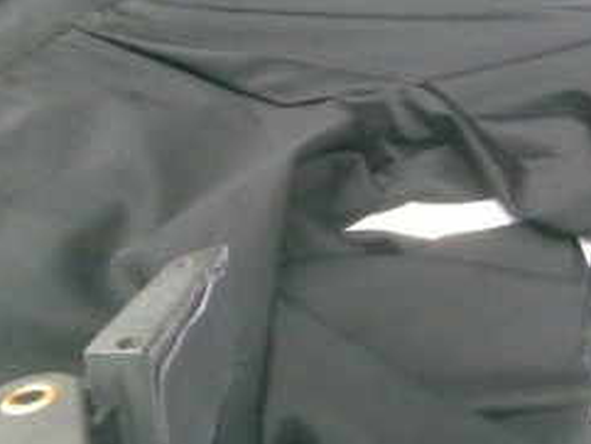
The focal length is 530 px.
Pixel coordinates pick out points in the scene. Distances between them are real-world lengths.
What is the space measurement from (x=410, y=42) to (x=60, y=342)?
19.1cm

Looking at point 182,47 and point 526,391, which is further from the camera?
point 182,47

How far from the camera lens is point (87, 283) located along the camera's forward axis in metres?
0.174

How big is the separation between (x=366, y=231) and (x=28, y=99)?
0.469 feet

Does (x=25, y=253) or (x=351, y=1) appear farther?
(x=351, y=1)

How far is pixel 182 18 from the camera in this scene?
25.4 centimetres

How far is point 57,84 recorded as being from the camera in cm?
22.6

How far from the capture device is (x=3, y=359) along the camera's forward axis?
0.159 m

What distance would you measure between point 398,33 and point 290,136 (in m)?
0.086

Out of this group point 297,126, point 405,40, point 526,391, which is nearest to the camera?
point 526,391

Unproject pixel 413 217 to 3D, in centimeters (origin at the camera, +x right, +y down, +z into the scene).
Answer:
(4.1, -0.2, 18.2)

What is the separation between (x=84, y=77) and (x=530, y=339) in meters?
0.198

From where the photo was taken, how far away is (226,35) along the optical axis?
248mm

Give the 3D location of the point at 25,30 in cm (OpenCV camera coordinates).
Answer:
(-11.4, -8.2, 24.5)

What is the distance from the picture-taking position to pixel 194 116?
21.8 cm

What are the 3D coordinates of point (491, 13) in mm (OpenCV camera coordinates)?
(98, -104, 261)

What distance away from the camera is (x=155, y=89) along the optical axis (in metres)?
0.226

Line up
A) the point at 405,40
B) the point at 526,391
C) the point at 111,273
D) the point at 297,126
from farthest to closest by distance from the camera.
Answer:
the point at 405,40
the point at 297,126
the point at 111,273
the point at 526,391

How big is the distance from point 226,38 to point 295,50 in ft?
0.102

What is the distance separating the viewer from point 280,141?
0.693 feet

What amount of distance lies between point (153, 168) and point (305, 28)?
0.104 meters

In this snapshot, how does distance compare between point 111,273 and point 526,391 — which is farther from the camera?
point 111,273

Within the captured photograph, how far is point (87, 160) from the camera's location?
0.203 m
